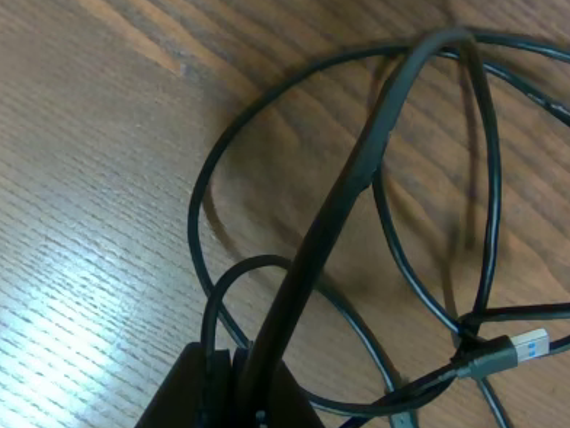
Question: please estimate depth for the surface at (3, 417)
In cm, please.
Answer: Maybe 20.5 cm.

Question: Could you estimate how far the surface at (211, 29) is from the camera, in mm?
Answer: Around 200 mm.

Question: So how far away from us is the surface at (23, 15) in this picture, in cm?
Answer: Around 18.5 cm.

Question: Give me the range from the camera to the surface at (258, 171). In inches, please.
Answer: Somewhere near 8.3 in.

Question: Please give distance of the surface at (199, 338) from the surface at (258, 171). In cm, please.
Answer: Roughly 8.0 cm in a straight line.

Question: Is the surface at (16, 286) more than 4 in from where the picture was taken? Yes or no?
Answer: yes

